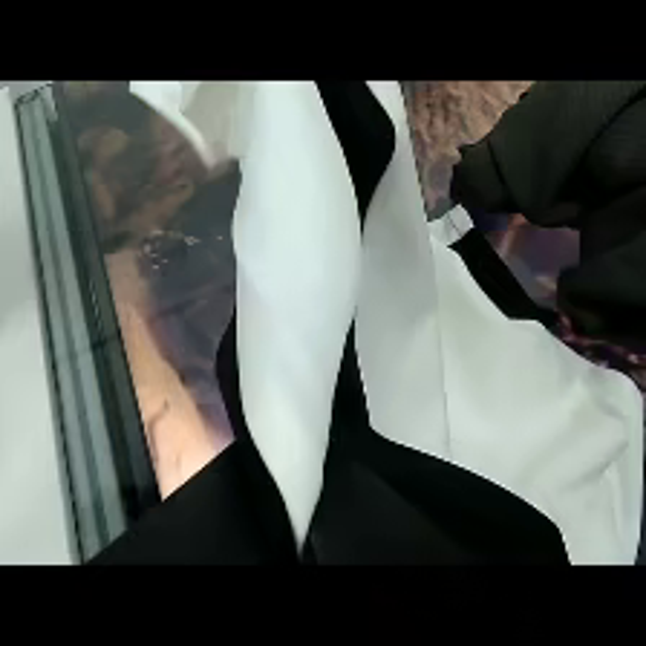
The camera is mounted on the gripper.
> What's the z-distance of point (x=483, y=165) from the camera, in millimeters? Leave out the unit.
639
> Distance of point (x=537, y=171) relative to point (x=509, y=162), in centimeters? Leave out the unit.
3.0
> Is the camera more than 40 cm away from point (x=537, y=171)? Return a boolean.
true
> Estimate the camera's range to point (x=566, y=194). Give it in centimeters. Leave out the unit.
60.1
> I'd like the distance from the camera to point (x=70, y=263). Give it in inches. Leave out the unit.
29.6
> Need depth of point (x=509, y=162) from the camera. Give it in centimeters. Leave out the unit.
61.6
